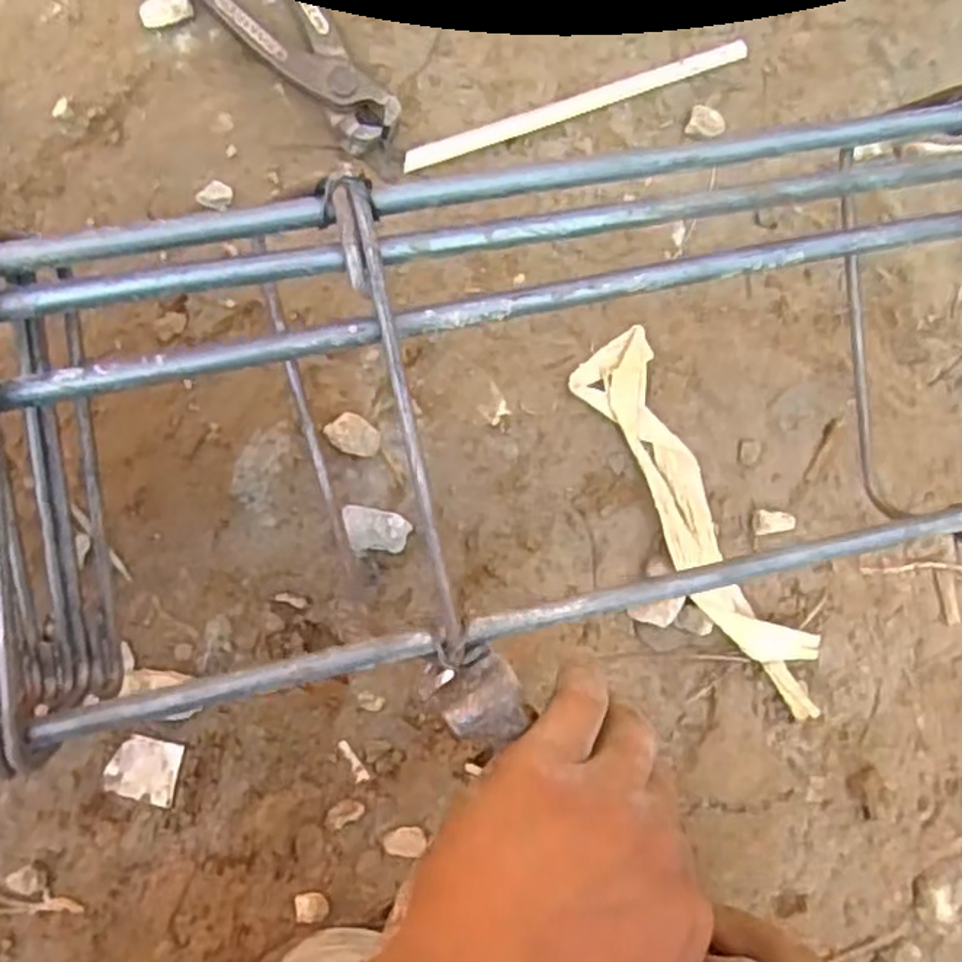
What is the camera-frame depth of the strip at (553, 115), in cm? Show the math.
Edges: (402, 165), (747, 48)
Real size across the line of sight ≈ 17.2 cm
Apparent size = √((747 - 402)² + (165 - 48)²) = 364 px
Focal length ≈ 870 px
Depth = focal length · real size / apparent size = 870 · 17.2 / 364 = 41.1 cm
